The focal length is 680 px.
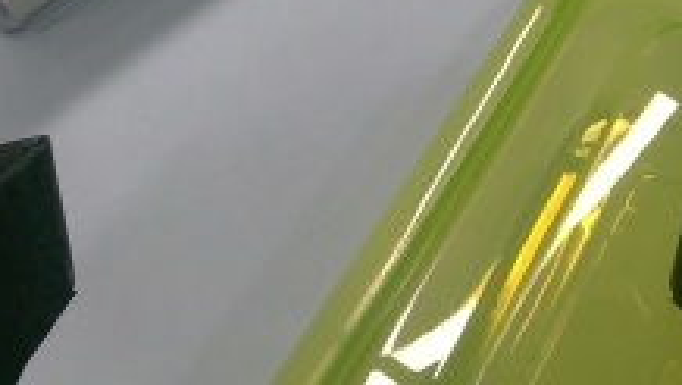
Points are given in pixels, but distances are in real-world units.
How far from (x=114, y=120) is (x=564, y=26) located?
0.446 ft

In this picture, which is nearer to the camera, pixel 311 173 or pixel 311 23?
pixel 311 173

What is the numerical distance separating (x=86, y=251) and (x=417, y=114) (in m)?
0.10

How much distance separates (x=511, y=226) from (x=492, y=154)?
0.02 metres

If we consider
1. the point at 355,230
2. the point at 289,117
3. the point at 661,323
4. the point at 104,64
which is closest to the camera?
the point at 661,323

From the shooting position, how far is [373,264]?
0.17m

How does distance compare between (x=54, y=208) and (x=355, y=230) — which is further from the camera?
(x=355, y=230)

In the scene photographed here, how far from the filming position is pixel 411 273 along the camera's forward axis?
0.17m

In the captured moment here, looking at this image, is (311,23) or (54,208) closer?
(54,208)

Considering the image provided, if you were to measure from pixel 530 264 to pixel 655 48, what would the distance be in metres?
0.07

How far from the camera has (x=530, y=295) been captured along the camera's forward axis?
0.527 ft

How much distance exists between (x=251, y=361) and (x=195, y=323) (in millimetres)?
18

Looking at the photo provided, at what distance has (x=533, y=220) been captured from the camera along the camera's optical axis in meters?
0.17

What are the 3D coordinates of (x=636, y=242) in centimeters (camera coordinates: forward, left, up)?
(16.3, -7.0, -1.2)

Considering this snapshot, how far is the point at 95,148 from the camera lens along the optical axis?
0.652 feet

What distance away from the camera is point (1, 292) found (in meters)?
0.08

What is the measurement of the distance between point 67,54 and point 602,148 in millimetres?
166

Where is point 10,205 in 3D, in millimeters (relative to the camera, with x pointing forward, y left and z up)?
(83, 41, -2)

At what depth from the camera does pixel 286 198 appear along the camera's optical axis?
0.596 ft

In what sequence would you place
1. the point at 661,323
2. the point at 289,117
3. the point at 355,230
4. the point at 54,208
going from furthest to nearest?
1. the point at 289,117
2. the point at 355,230
3. the point at 661,323
4. the point at 54,208

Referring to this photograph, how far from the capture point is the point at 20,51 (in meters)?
0.22

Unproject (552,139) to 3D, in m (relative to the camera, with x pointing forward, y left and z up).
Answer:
(0.180, -0.056, 0.014)

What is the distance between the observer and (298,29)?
8.29 inches
